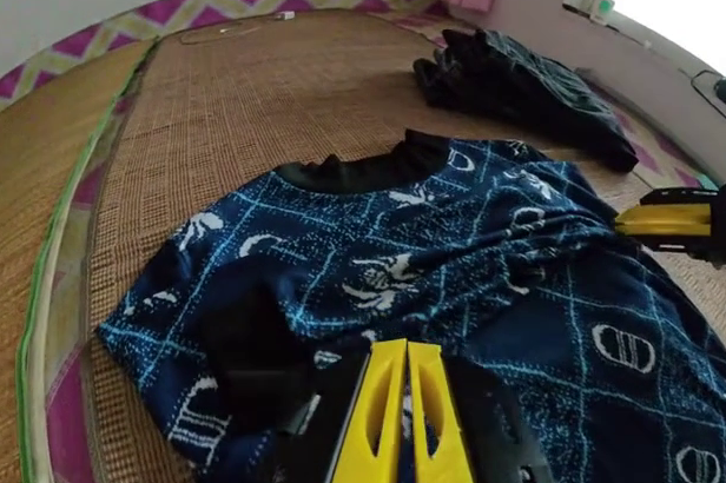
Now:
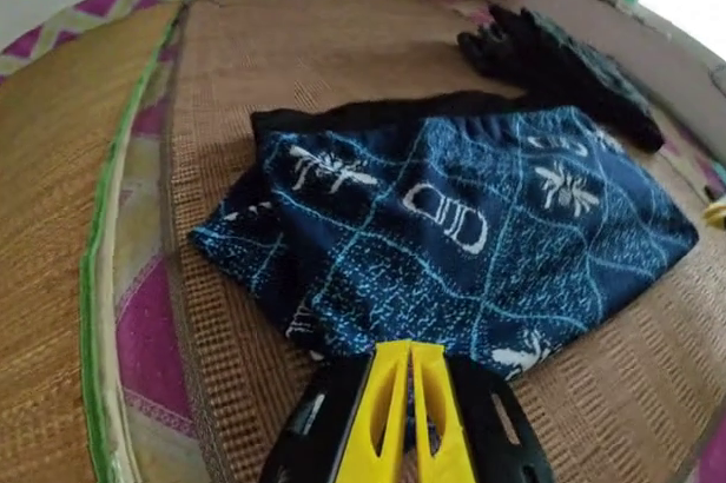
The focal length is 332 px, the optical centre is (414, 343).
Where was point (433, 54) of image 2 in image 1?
[384, 87]
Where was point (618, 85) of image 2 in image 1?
[584, 102]
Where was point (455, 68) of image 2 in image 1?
[405, 101]
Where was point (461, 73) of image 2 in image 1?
[410, 105]
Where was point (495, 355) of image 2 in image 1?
hidden
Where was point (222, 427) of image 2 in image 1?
out of view
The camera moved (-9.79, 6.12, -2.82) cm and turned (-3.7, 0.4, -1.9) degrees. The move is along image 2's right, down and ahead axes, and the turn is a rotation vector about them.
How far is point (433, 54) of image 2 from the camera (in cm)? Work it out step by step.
In image 1: (384, 87)
Lens distortion: too large to triangulate
Depth ≈ 58.4 cm
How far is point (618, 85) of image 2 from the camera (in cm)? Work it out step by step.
In image 1: (584, 102)
Lens distortion: too large to triangulate
Depth ≈ 54.6 cm
